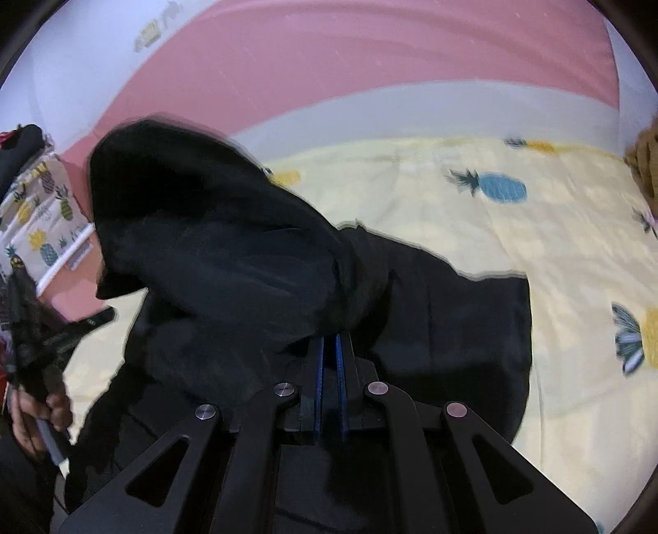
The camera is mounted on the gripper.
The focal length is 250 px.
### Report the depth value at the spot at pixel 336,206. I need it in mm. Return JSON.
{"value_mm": 479}

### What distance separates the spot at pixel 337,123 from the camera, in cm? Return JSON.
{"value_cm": 58.7}

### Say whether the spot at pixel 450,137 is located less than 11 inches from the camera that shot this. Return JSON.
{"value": false}

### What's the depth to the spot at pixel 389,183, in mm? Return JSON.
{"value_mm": 484}

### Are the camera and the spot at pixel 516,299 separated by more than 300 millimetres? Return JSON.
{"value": false}

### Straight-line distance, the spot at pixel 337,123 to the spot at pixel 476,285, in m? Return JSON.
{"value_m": 0.584}

